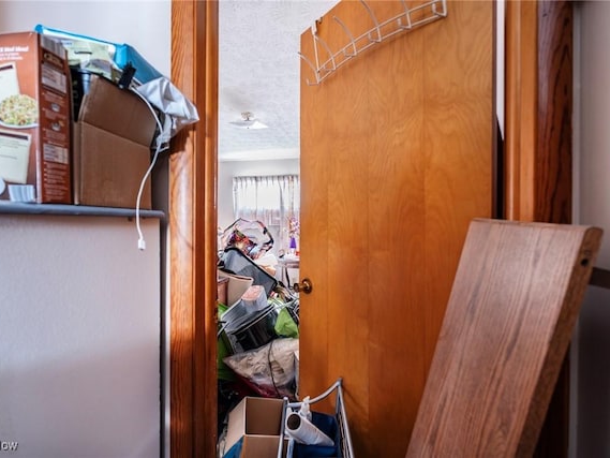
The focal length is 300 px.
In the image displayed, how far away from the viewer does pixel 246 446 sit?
108 cm

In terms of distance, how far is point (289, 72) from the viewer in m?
2.39

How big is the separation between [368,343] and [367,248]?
0.32 m

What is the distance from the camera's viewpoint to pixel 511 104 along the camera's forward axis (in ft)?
2.22

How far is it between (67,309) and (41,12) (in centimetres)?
86

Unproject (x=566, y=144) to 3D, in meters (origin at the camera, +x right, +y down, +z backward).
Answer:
(0.56, -0.18, -0.64)

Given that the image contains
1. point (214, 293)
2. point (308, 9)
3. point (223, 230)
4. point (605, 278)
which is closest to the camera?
point (605, 278)

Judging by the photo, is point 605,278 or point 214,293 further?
point 214,293

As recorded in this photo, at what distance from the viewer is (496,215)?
2.40 ft

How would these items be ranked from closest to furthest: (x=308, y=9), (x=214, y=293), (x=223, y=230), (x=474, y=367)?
(x=474, y=367) → (x=214, y=293) → (x=308, y=9) → (x=223, y=230)

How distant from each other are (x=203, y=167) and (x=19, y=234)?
456 millimetres

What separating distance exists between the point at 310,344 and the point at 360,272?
0.46m

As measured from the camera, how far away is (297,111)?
10.9 ft

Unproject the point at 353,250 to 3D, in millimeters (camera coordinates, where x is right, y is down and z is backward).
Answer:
(173, 77, -1063)

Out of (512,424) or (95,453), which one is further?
(95,453)

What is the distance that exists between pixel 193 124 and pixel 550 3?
2.88 ft

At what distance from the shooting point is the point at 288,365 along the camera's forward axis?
182cm

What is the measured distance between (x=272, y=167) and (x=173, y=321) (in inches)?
194

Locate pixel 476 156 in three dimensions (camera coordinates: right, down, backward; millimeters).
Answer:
(426, -181, -741)

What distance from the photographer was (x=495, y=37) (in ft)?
2.32

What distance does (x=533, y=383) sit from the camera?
0.45 meters

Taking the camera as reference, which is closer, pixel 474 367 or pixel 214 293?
pixel 474 367

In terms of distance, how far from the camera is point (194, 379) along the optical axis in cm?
88
